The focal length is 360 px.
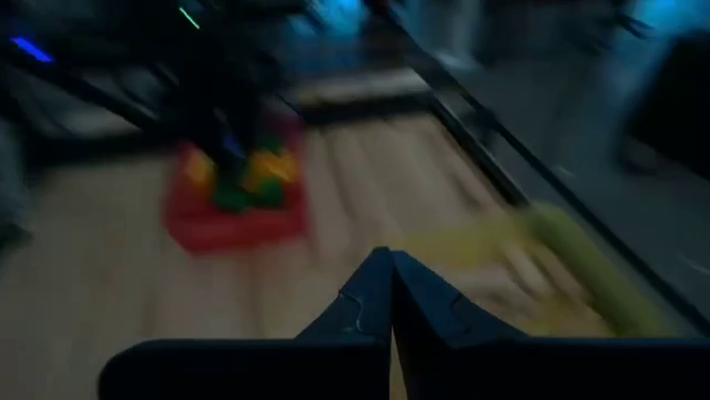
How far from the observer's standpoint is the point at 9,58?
494 millimetres

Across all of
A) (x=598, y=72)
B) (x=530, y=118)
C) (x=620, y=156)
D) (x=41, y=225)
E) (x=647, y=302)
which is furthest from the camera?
(x=598, y=72)

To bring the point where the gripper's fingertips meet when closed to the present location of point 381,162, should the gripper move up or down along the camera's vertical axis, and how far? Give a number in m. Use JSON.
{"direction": "up", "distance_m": 0.087}

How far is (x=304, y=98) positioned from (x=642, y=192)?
195.6cm

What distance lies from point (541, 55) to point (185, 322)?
357.1cm

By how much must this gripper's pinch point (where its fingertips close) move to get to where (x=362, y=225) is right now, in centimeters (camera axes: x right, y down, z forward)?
(-0.5, 1.5, 41.9)

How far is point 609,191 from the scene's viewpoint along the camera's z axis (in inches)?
73.82

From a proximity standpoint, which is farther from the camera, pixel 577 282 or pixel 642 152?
pixel 642 152

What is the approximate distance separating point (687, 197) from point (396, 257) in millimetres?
2431

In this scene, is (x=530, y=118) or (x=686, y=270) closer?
(x=686, y=270)

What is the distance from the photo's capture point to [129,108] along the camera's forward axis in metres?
0.591

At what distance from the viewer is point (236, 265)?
47.4 cm

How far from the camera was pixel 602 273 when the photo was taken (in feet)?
1.344

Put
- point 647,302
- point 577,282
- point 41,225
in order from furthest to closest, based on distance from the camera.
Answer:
1. point 41,225
2. point 577,282
3. point 647,302

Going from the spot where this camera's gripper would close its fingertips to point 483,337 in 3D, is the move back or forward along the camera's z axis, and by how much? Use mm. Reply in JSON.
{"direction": "back", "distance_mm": 51}

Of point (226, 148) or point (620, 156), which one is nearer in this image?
point (226, 148)

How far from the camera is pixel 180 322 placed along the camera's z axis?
1.363 ft

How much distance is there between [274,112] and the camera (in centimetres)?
64.0

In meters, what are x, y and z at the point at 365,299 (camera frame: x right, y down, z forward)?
(0.001, 0.020, 0.073)

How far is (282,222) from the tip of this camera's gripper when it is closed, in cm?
38.8

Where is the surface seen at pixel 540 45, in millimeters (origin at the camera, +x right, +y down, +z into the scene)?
(1639, -1407, 3218)

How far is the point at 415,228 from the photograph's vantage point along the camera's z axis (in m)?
0.523

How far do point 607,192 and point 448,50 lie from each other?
1861mm

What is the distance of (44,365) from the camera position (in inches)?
14.96

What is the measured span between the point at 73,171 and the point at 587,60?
361.6 cm

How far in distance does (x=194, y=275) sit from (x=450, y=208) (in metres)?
0.373

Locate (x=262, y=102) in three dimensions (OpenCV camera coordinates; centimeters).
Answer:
(-12.9, -13.3, 48.5)
